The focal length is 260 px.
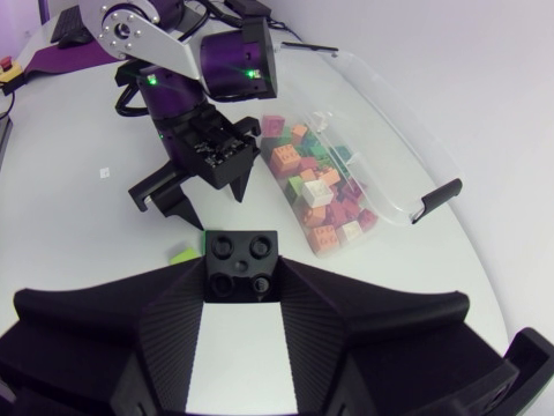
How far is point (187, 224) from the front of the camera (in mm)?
331

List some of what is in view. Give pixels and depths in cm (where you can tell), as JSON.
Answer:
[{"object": "lime brick", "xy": [185, 254]}, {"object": "black brick", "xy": [242, 264], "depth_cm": 10.4}]

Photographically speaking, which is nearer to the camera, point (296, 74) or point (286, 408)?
point (286, 408)

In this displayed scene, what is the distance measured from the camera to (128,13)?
119mm

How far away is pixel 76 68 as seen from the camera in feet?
1.431

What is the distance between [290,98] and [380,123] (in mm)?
175

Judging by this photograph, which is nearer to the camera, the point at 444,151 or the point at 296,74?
the point at 444,151

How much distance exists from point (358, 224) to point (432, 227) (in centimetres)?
32.3

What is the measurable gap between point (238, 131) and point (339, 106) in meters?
0.282

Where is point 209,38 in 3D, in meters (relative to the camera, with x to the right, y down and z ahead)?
(-0.052, -0.140, 0.179)

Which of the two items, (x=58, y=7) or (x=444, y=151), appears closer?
(x=444, y=151)

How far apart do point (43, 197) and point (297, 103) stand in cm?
38.1

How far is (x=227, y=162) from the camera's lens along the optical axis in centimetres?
19.9

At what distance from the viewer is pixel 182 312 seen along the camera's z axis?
6.8 cm

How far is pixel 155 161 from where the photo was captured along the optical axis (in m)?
0.369

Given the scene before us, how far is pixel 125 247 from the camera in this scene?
0.946 ft

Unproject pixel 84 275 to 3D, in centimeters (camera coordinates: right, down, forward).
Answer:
(-23.1, 8.7, 25.1)

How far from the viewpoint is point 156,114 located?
197 millimetres
